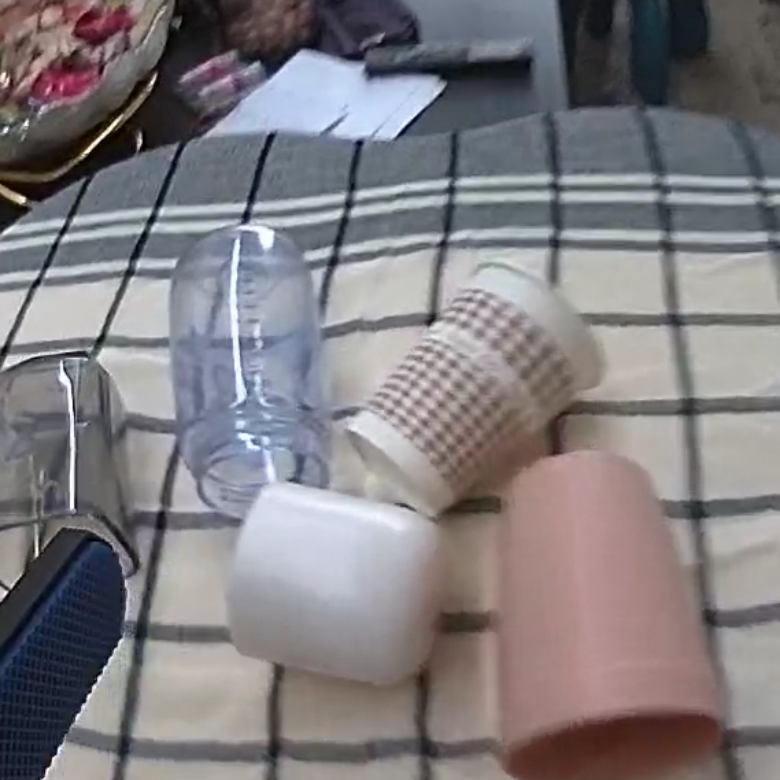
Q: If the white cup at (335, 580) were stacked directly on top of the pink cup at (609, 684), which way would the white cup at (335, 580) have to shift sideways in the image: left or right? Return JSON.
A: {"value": "right"}
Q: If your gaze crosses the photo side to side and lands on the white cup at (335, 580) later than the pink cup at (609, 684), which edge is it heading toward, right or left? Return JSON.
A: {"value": "left"}
